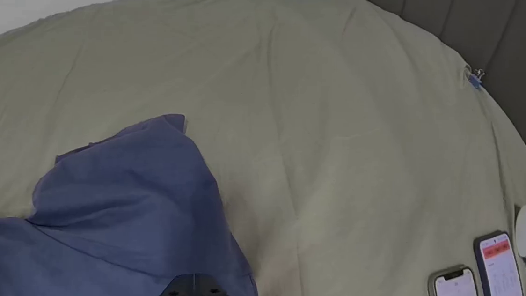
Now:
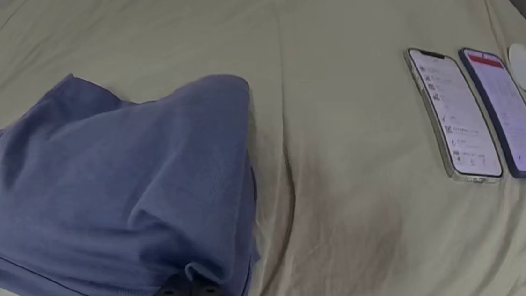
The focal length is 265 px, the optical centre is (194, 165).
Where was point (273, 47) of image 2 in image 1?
out of view
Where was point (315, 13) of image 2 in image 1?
[343, 238]
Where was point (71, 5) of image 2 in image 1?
[9, 139]
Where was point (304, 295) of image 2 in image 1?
out of view
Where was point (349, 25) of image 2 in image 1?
[379, 256]
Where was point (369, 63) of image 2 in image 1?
out of view
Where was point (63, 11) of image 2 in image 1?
out of view
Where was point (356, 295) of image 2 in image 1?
out of view
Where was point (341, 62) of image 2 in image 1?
out of view
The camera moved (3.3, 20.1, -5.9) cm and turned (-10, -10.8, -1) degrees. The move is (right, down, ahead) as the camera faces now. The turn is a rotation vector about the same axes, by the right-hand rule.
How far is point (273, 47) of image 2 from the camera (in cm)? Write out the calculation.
Match in image 1: out of view, so can't triangulate
Depth by eye ≈ 22.8 cm
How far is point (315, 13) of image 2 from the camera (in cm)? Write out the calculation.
Match in image 1: (343, 238)
Lens distortion: too large to triangulate
Depth by eye ≈ 24.3 cm
